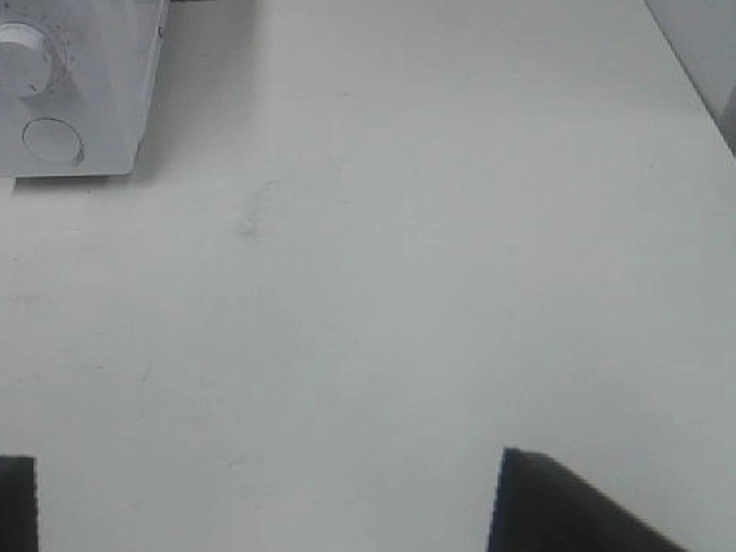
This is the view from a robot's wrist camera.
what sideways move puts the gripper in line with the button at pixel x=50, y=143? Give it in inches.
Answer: Just about 4.9 in left.
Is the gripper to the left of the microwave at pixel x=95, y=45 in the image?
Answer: no
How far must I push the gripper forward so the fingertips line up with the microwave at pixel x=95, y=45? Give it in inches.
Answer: Close to 14.6 in.
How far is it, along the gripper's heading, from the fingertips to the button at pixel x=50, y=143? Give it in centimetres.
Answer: Around 40.6 cm to go.
